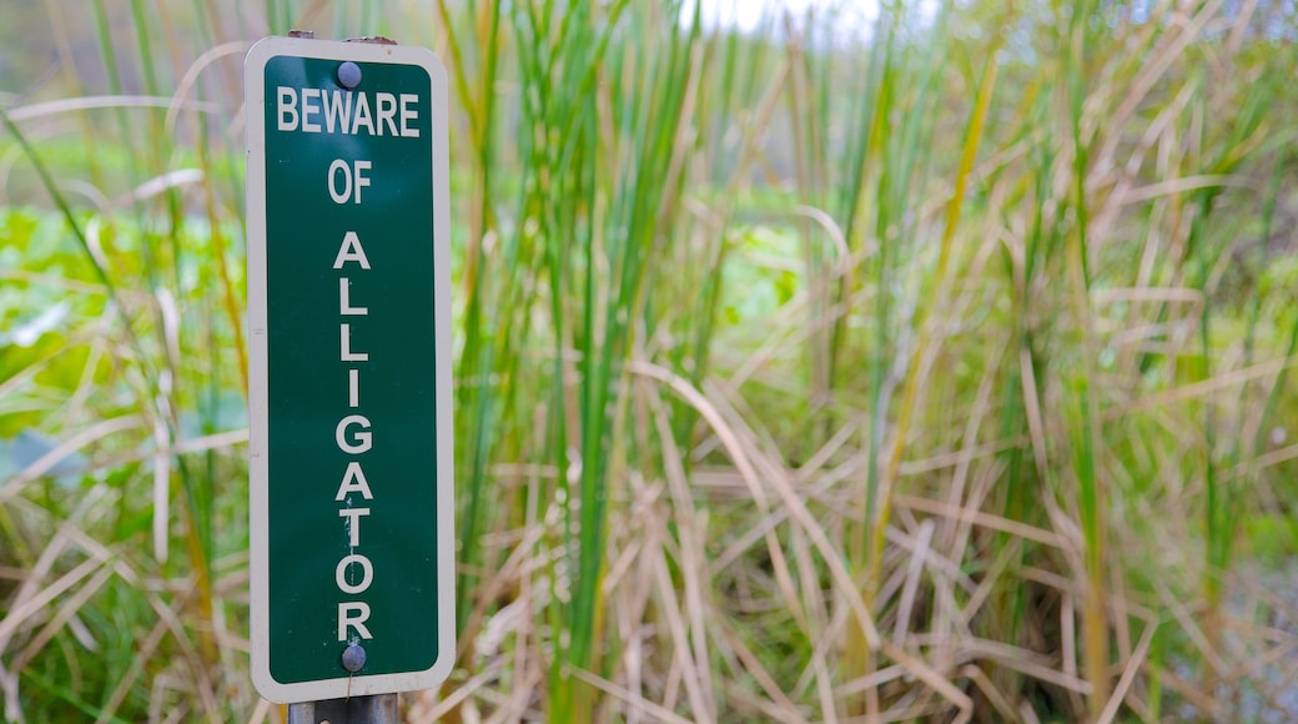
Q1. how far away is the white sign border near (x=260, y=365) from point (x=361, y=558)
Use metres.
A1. approx. 0.157 m

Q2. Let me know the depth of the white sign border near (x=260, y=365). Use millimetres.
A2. approx. 1217 mm

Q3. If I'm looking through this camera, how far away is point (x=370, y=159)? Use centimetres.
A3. approx. 125.1 cm

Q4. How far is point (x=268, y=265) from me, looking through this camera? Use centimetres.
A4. approx. 122.2 cm

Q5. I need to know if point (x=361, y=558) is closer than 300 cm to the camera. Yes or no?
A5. yes

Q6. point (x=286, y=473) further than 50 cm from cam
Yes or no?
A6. yes

